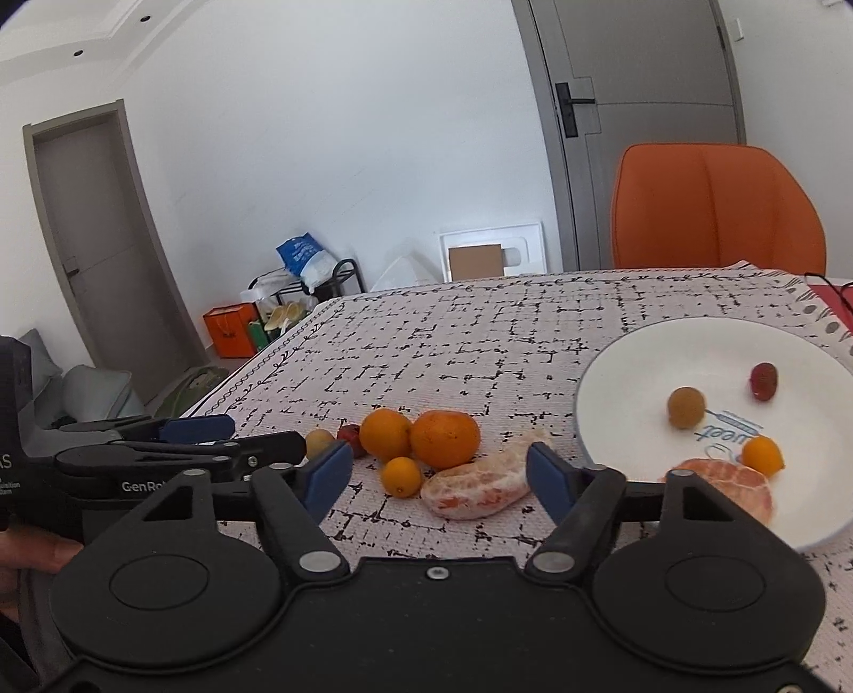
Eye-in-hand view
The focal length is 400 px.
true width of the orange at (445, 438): 1.7 inches
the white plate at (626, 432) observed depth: 8.6 inches
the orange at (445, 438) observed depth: 9.1 inches
